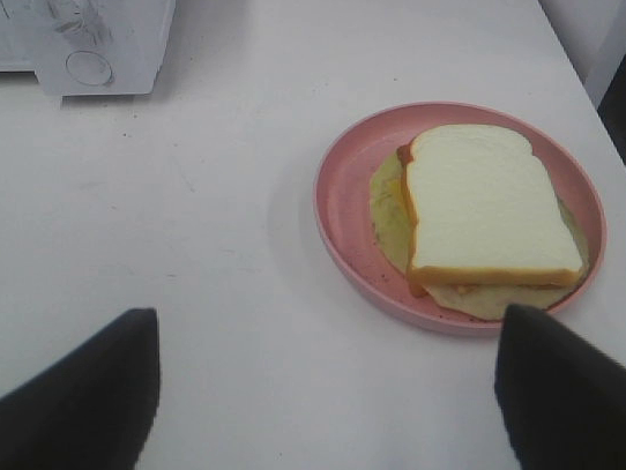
What's the camera's distance to the spot at (x=289, y=365)? In cm, please. Digits only. Answer: 36.9
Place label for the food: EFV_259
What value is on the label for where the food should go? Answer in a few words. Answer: EFV_259
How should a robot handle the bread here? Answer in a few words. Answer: Grip gently, avoid squashing it.
Please estimate how far the round pink plate near (x=347, y=192) lies from the spot at (x=474, y=28). In cm, please. Digits only. Answer: 27.9
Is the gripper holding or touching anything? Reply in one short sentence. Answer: No, the gripper isn't holding or touching anything.
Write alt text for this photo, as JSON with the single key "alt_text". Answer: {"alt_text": "A slice of white bread on top of a yellowish layer on a round pink plate, on a pale surface, with two dark gripper fingers in the lower corners."}
